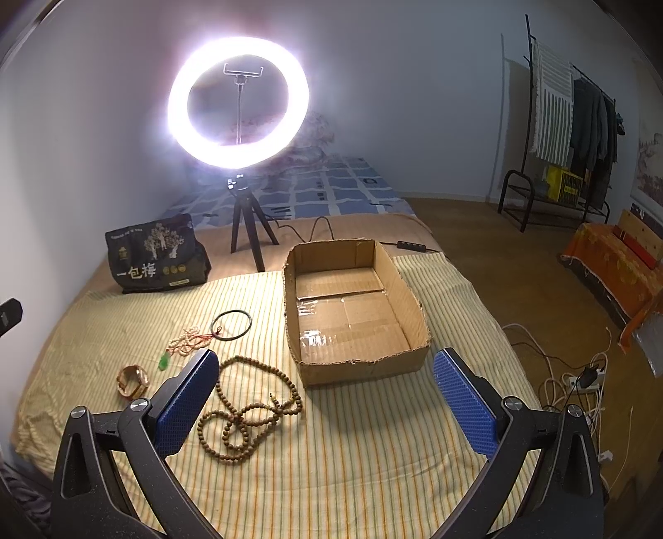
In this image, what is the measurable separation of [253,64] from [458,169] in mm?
1814

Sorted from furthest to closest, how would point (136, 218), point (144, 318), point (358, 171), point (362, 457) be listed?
point (358, 171)
point (136, 218)
point (144, 318)
point (362, 457)

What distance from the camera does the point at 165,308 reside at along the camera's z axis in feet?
1.380

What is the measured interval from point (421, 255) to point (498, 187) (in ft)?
6.048

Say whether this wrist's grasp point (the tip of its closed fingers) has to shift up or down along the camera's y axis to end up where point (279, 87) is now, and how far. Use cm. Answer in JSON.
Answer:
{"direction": "up", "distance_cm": 37.4}

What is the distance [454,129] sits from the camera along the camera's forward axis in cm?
146.6

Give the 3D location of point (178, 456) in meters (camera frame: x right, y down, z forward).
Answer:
(-0.177, 0.217, 0.210)

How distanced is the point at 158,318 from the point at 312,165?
104.3 centimetres

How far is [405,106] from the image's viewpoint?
1.387 metres

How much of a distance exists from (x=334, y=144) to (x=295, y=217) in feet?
3.533

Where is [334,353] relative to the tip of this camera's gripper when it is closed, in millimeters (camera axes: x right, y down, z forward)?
(9, 68, 205)

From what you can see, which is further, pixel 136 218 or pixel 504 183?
pixel 504 183

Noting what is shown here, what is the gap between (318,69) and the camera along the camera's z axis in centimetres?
122.6

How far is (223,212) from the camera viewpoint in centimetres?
80.4

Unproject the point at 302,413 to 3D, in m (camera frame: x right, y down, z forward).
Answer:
(-0.028, 0.164, 0.272)

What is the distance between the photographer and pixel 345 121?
1457 millimetres

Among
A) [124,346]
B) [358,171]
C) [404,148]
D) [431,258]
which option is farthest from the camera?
[404,148]

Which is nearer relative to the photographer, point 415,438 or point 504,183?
point 415,438

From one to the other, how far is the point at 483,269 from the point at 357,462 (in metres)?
1.108

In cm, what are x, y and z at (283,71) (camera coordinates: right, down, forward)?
(-7.6, -36.0, 33.9)

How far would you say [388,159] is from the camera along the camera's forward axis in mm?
1622

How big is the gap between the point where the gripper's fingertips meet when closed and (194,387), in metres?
0.071

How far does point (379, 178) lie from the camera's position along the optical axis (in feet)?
3.681

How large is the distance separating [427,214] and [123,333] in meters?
1.636

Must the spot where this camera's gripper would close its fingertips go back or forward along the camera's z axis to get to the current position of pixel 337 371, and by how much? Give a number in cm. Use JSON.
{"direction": "forward", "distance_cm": 13.9}

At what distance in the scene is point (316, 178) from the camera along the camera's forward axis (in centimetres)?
110.4
